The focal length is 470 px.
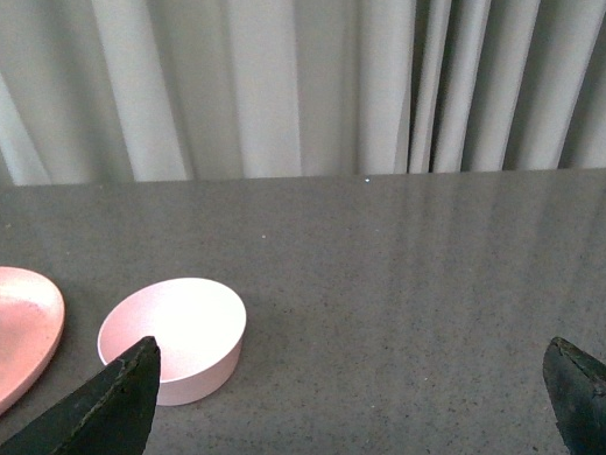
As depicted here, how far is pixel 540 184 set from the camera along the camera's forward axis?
0.71 meters

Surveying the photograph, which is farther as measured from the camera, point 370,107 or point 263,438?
point 370,107

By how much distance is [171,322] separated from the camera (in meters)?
0.45

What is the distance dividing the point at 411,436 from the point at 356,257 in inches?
9.55

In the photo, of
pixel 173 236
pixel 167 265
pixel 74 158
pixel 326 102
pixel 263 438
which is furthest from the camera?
pixel 74 158

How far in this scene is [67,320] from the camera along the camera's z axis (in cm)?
46.3

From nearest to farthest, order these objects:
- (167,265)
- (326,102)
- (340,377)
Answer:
(340,377) < (167,265) < (326,102)

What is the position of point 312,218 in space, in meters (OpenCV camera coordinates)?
(0.014, -0.012, 0.635)

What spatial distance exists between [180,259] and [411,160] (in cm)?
38.8

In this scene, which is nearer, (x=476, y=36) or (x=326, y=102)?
(x=476, y=36)

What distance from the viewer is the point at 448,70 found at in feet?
2.13

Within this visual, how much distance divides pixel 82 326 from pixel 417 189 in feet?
1.61

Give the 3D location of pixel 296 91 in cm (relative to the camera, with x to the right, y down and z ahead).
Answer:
(-0.9, -19.3, 66.9)

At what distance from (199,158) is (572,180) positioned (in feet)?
1.97

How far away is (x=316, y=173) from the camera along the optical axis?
2.453ft

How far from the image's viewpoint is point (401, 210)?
2.137ft

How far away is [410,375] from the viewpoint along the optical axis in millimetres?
390

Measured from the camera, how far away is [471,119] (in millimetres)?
699

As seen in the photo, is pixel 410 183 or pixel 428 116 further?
pixel 410 183

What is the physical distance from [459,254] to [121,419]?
0.52 metres

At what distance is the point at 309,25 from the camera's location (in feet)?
2.06

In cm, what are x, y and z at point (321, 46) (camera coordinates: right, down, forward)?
(2.5, -24.9, 64.5)

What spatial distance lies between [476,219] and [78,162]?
60.7 cm
